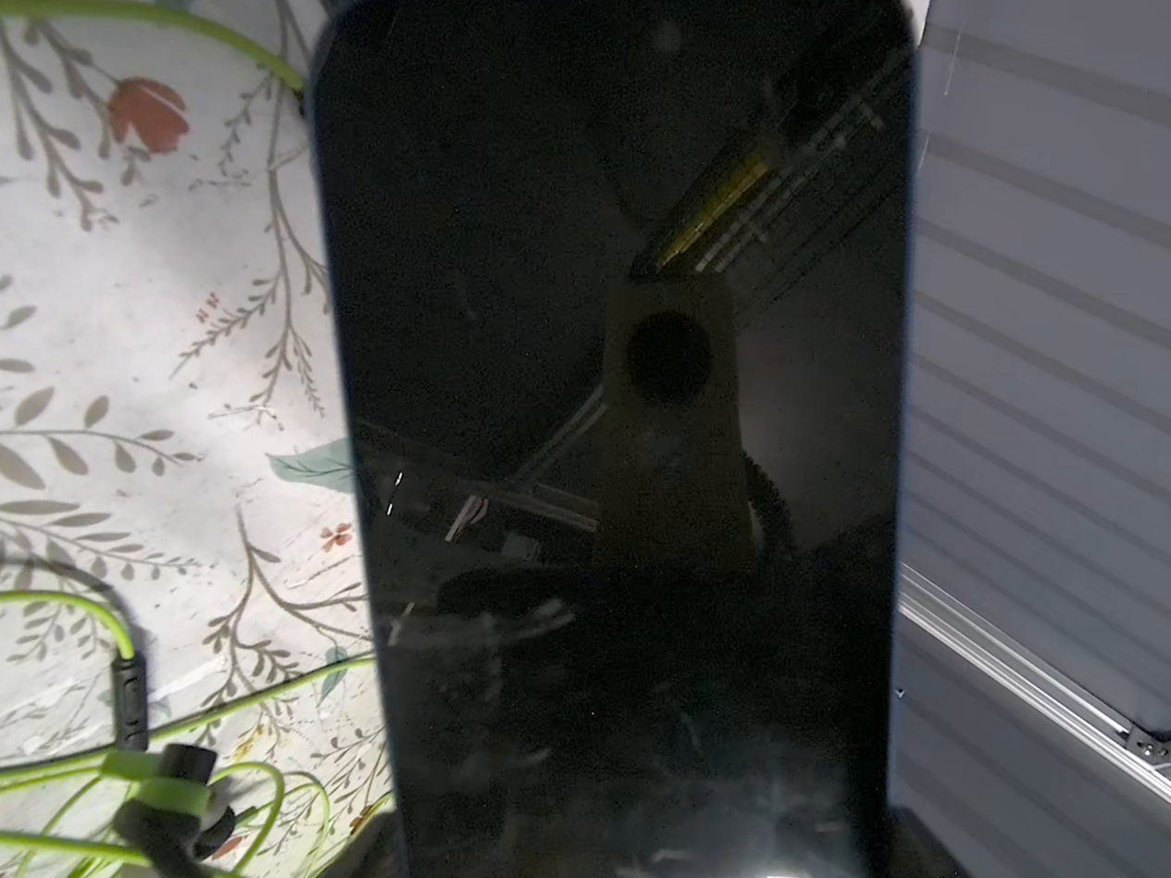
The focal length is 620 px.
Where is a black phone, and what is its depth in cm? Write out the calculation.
Location: (596, 757)
Endpoints: (360, 498), (896, 498)
Span in pixels = 896 - 360 = 536 px
Actual span ≈ 6.3 cm
Depth = focal length * actual span / span in pixels = 620 * 6.3 / 536 = 7.3 cm
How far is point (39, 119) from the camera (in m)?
0.100
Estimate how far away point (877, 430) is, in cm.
7.1
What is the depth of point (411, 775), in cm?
8.2
